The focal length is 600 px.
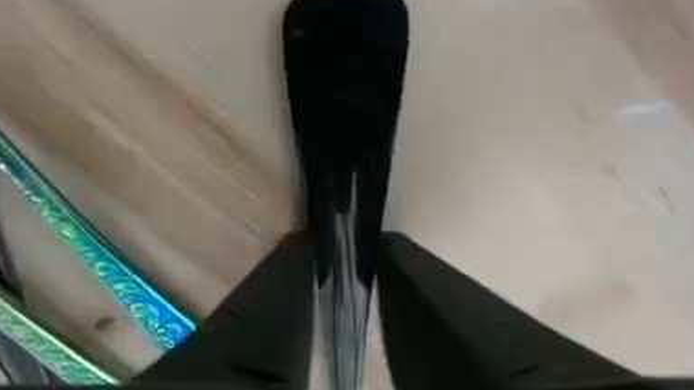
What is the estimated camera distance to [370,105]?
0.268 feet

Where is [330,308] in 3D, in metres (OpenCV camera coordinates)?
(-0.003, 0.018, 0.099)

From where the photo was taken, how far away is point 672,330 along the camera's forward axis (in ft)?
0.378

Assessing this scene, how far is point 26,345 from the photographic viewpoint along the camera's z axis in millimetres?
91

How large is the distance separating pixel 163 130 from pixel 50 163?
16 millimetres

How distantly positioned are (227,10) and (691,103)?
0.069 metres

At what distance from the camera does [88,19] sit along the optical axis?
72 millimetres

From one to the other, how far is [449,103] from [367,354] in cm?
4.7

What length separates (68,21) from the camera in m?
0.071

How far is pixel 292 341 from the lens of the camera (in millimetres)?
69

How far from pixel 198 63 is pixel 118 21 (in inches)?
0.44

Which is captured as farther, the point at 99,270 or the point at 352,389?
the point at 352,389

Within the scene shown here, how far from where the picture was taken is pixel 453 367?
0.072 meters

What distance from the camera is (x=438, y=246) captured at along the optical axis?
0.098 meters

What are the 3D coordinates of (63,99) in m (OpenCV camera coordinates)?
(-0.038, -0.013, 0.076)

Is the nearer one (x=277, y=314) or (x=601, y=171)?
(x=277, y=314)
